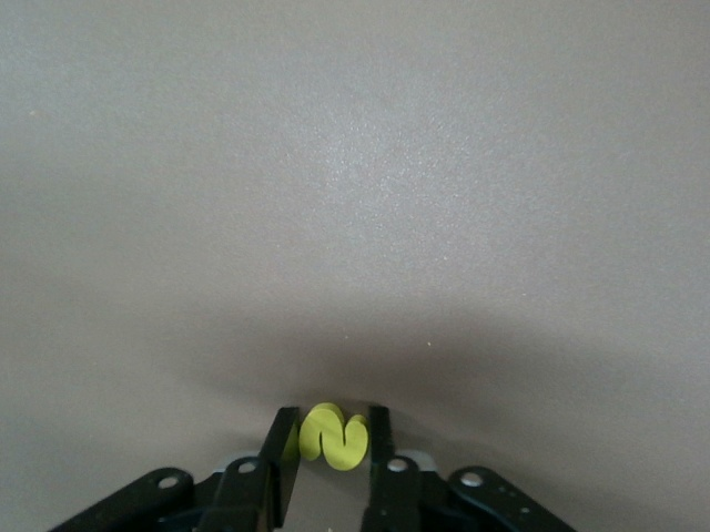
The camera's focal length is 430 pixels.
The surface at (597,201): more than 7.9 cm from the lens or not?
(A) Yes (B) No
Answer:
A
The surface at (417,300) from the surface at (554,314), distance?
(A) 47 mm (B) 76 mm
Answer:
A
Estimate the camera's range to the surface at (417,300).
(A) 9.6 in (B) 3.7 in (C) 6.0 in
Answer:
C
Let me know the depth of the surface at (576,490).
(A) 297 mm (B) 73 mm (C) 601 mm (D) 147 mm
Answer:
D
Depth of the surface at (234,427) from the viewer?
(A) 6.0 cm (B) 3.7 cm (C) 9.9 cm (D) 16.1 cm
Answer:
D
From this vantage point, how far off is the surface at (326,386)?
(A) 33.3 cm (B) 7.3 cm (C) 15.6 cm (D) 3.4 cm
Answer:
C
